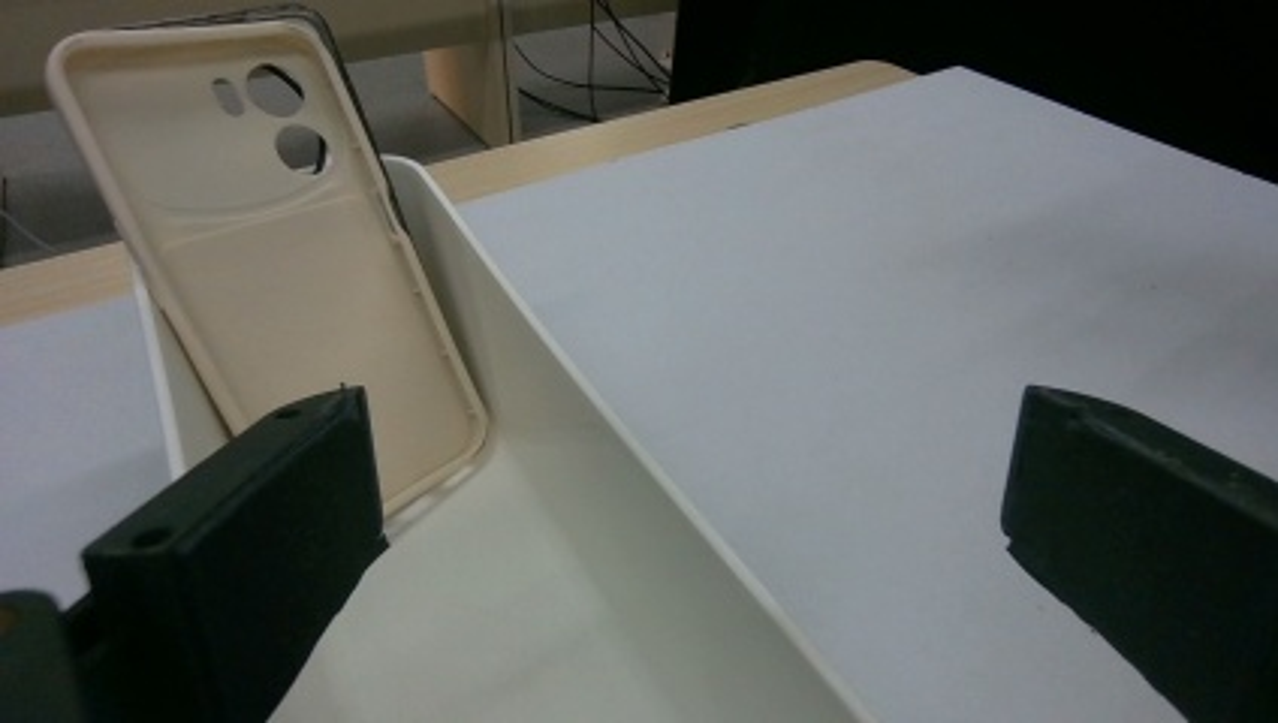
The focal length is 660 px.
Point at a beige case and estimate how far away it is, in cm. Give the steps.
Position in the image: (209, 109)
Edge pixels: (161, 309), (390, 194)
Size in the image = sqrt((390 - 161)^2 + (309 - 194)^2) = 256 px
Real size: about 8.3 cm
Distance from the camera = focal length * real size / size in the image = 660 * 8.3 / 256 = 21.4 cm
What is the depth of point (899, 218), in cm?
42.1
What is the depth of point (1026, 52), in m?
1.050
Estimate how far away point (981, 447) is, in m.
0.285
